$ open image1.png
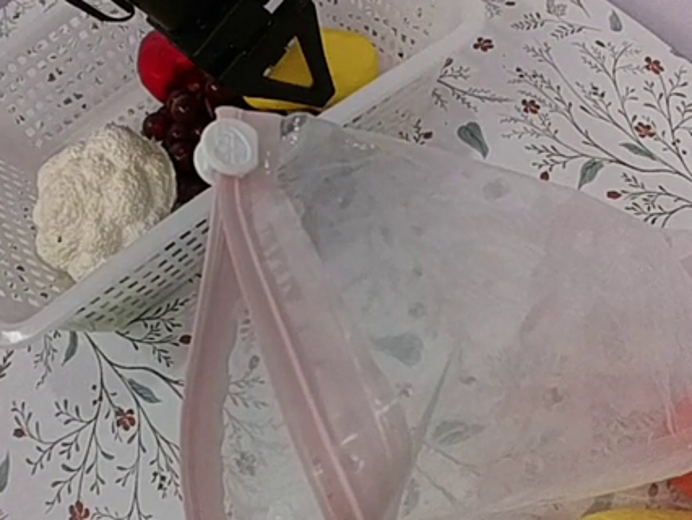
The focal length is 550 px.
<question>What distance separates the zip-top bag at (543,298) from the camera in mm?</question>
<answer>322 mm</answer>
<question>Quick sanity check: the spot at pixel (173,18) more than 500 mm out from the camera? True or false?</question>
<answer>False</answer>
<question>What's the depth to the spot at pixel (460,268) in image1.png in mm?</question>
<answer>329 mm</answer>
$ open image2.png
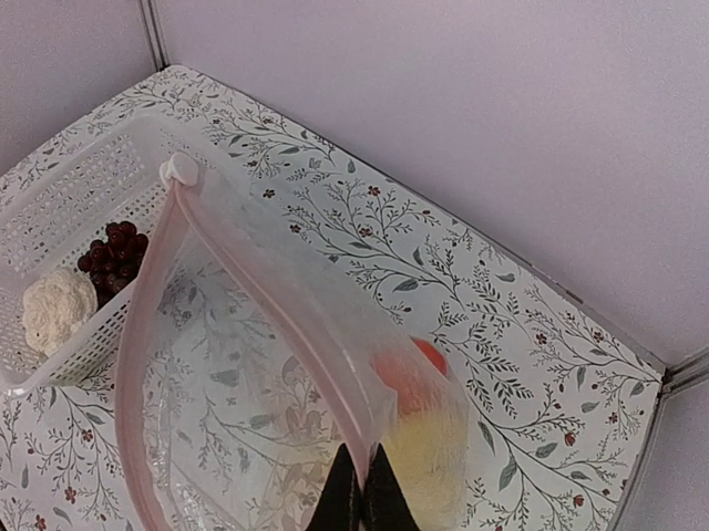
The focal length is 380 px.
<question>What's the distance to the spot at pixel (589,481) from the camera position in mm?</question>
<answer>318 mm</answer>
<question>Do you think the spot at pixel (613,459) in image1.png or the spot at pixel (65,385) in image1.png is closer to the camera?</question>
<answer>The spot at pixel (613,459) in image1.png</answer>
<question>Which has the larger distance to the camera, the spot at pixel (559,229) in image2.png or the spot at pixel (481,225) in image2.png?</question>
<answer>The spot at pixel (481,225) in image2.png</answer>
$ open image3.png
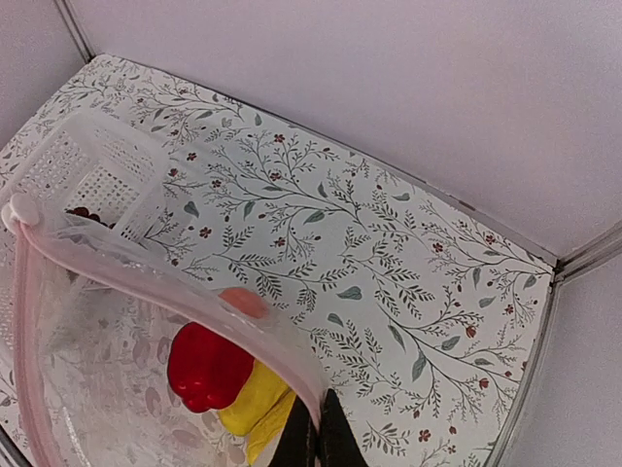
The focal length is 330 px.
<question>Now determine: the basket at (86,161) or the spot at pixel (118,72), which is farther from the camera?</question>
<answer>The spot at pixel (118,72)</answer>
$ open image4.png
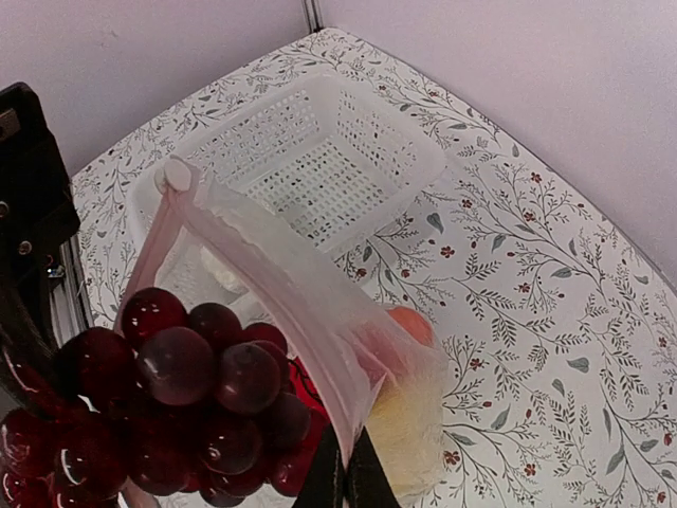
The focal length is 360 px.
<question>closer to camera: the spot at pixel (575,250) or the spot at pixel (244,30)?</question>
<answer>The spot at pixel (575,250)</answer>
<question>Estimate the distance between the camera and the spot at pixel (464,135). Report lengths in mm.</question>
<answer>525 mm</answer>
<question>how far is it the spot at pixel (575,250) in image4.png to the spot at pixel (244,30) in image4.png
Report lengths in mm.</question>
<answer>794 mm</answer>
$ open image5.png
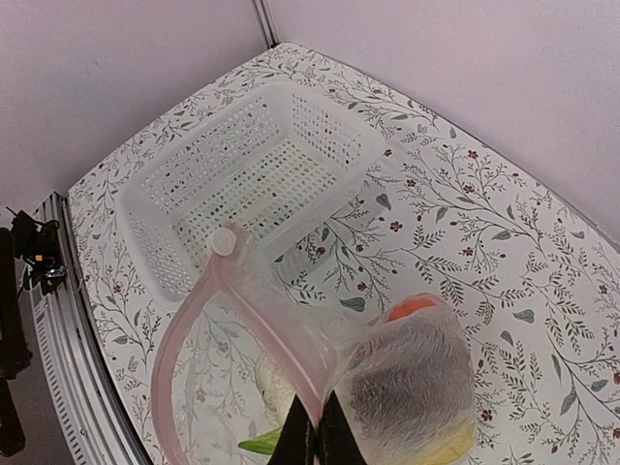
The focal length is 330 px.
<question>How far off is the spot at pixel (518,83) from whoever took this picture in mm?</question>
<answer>379 mm</answer>
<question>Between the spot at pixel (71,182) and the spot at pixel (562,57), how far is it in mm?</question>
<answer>1048 mm</answer>
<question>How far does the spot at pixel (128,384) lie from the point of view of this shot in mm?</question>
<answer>398 mm</answer>
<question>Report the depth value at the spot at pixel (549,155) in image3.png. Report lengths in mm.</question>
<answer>333 mm</answer>
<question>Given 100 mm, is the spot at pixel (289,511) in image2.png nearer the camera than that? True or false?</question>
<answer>False</answer>
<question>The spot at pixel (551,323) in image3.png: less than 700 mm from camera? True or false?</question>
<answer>True</answer>
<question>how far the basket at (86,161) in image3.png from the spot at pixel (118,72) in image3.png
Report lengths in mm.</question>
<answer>285 mm</answer>
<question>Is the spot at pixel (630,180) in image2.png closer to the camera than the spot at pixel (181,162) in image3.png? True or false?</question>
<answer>True</answer>
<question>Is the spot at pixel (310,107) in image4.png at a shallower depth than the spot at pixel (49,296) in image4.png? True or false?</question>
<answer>False</answer>
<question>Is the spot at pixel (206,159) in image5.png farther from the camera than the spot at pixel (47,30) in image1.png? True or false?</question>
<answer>True</answer>
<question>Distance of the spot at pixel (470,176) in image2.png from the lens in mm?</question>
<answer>468 mm</answer>
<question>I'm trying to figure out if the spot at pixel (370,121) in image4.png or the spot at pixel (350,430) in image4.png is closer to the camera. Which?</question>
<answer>The spot at pixel (350,430) in image4.png</answer>
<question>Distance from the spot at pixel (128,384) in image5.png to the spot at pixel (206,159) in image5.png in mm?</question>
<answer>379 mm</answer>
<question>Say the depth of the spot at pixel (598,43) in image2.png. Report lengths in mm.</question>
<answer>254 mm</answer>
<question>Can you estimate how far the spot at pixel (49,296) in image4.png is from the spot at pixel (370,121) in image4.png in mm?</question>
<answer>425 mm</answer>
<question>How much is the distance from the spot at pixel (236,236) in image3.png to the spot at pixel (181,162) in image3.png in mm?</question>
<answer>168 mm</answer>
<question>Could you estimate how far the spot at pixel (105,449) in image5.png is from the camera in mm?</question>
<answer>347 mm</answer>
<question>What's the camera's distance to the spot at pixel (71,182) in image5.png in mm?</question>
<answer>712 mm</answer>
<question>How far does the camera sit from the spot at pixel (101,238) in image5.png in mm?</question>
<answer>558 mm</answer>
